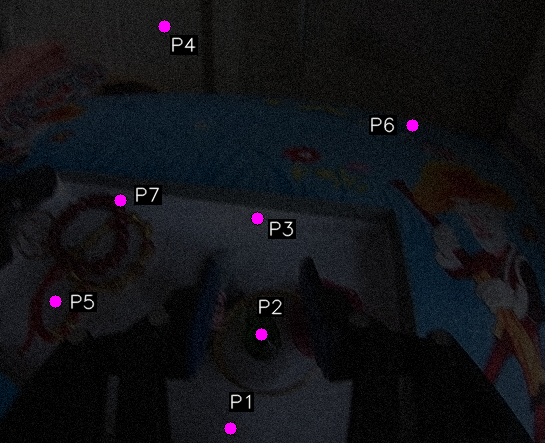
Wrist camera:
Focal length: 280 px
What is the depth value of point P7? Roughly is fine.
20 centimetres
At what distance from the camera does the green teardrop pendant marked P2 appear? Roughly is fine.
14 centimetres
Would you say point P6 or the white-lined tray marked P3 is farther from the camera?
point P6
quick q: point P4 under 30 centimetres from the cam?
no
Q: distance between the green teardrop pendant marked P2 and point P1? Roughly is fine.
6 centimetres
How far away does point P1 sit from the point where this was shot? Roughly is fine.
12 centimetres
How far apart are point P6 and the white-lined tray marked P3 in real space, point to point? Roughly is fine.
30 centimetres
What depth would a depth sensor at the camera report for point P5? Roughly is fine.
15 centimetres
